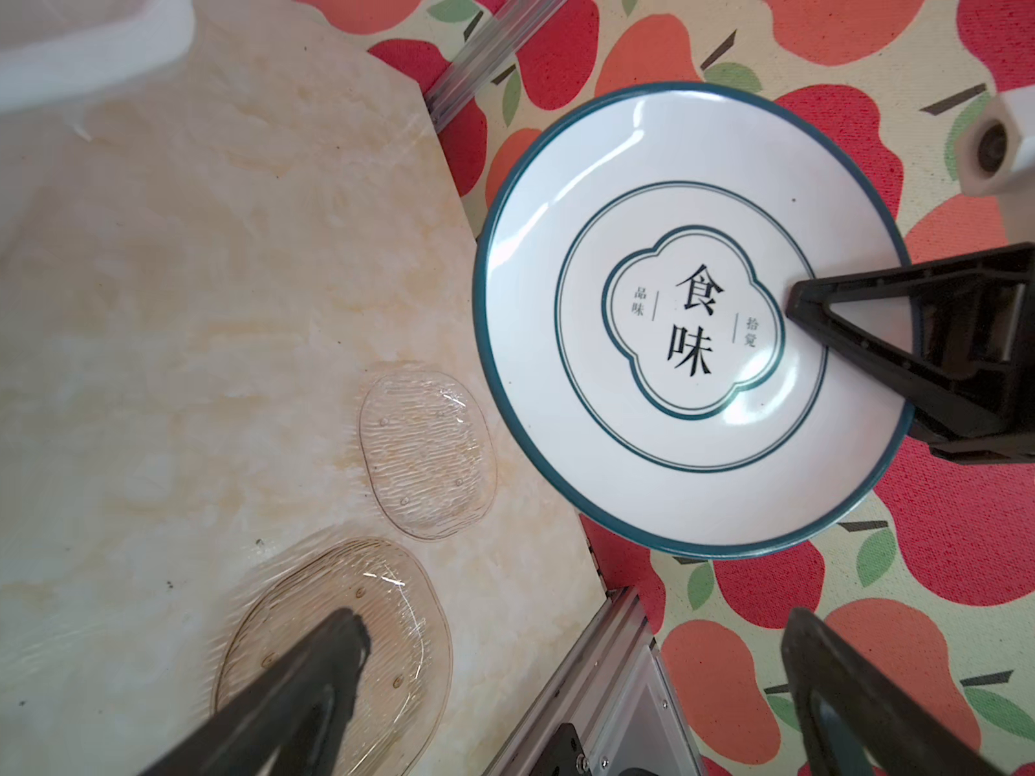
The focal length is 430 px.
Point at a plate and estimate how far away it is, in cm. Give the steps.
Location: (708, 432)
Endpoints: (686, 84), (696, 556)
Apparent size = √((696 − 686)² + (556 − 84)²) = 472 px
Actual size ≈ 17.7 cm
Depth = focal length × actual size / apparent size = 430 × 17.7 / 472 = 16.1 cm
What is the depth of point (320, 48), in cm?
47.6
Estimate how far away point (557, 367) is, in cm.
16.6
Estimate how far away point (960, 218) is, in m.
0.408
